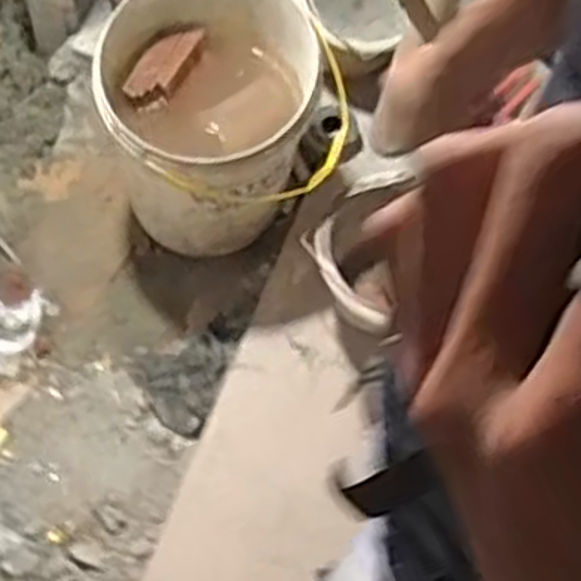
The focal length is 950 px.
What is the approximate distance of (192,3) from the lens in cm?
146.3

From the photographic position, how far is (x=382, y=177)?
58.90 inches

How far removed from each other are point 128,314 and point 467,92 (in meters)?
0.92

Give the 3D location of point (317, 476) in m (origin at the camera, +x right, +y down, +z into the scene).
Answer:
(0.042, 0.289, 1.472)

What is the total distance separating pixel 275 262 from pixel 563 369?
1.46 meters

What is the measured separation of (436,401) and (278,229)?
1.47 metres

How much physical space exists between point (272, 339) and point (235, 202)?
0.850ft

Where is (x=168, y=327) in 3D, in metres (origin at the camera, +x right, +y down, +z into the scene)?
(-0.203, 0.062, 1.583)

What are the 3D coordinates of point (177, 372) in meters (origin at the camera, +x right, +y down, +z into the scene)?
(-0.185, 0.134, 1.548)

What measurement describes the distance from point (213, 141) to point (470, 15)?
810 millimetres

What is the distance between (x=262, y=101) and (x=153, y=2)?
223 mm

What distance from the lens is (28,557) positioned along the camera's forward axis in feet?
4.53

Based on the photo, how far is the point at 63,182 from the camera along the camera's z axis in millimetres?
1669

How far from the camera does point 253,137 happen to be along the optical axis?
59.21 inches

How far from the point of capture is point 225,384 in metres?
1.53

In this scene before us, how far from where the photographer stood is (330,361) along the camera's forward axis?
156.5 cm

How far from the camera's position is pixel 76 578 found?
1.40 meters

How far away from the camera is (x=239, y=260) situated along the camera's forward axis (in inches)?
63.99
